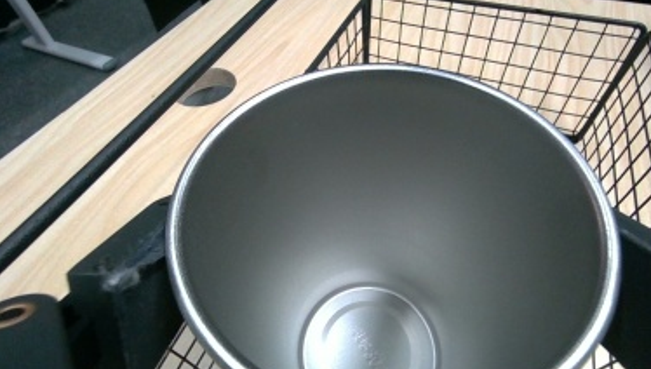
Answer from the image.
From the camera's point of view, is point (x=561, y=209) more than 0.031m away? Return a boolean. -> true
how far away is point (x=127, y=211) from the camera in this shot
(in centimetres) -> That's 23.0cm.
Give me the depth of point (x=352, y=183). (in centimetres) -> Roughly 10.8cm.
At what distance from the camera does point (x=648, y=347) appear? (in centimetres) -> Point (x=648, y=347) sits about 6.1cm away.
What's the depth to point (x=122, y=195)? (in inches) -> That's 9.4in.
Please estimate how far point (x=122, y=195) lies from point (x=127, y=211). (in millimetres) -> roughly 15mm
